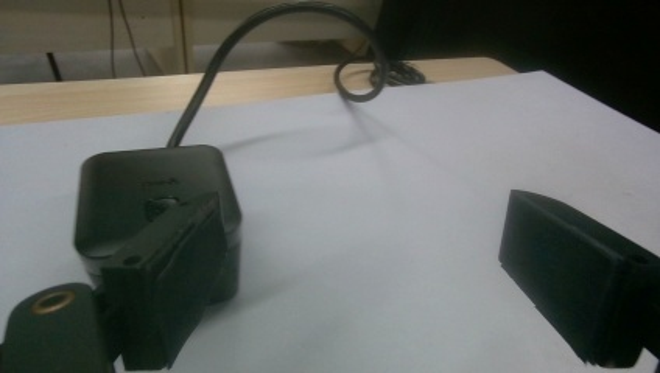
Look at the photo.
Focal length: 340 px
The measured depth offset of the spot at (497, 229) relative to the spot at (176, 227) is 18.6 cm.
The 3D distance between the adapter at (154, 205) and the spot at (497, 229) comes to 23.4 cm.
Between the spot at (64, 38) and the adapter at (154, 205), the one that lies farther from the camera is the spot at (64, 38).
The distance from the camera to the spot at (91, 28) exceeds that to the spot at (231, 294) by 91.3 cm.
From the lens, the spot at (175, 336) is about 6.7 cm away.
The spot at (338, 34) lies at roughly 162.0 cm from the camera.
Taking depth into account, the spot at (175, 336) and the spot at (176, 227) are 2.2 cm apart.
